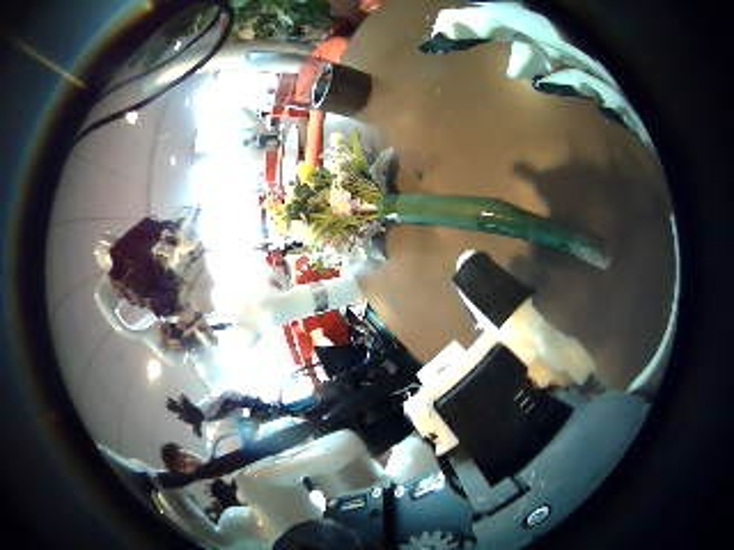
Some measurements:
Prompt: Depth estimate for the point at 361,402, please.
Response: 33.7 centimetres

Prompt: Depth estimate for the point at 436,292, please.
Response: 24.1 centimetres

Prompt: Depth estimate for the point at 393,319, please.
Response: 33.8 centimetres

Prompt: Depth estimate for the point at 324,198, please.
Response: 28.0 centimetres

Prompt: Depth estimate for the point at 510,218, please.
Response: 12.1 centimetres

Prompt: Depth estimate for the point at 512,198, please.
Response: 13.2 centimetres

